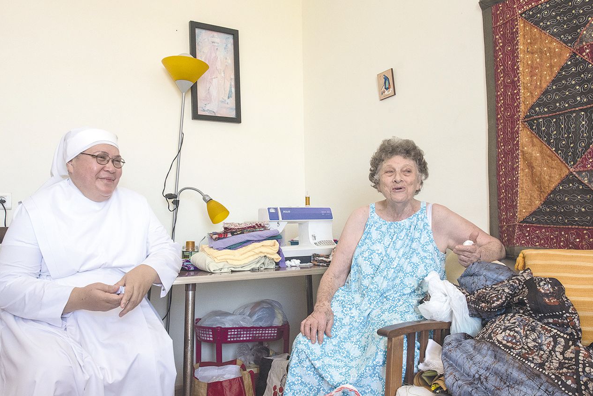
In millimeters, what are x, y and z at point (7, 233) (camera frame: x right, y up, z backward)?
(-1060, -132, -1790)

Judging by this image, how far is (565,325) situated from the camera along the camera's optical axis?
1464 mm

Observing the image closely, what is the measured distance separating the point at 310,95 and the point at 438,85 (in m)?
1.20

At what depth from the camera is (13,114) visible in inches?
103

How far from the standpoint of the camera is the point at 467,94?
2.37 meters

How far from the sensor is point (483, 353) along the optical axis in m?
1.38

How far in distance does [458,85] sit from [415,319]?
3.82 ft

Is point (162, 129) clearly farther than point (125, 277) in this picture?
Yes

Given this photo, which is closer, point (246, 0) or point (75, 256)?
point (75, 256)

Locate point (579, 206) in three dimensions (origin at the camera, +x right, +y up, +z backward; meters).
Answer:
(1.05, -0.03, -1.89)

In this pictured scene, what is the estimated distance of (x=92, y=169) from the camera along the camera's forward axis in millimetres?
1907

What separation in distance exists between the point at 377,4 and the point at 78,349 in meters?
2.38

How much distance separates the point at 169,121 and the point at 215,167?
0.40 metres

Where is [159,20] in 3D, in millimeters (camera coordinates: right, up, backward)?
(-841, 1081, -3068)

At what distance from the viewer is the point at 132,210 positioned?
2056 mm

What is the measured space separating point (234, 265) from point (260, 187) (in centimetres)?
111

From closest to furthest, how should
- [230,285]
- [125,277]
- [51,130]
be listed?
[125,277], [51,130], [230,285]

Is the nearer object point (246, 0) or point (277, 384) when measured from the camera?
point (277, 384)

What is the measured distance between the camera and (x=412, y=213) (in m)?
2.13

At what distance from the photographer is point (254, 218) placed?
3.34 m

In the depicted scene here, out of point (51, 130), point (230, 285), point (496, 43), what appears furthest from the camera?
point (230, 285)

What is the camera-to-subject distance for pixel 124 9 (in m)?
2.97

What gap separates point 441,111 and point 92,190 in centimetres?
166
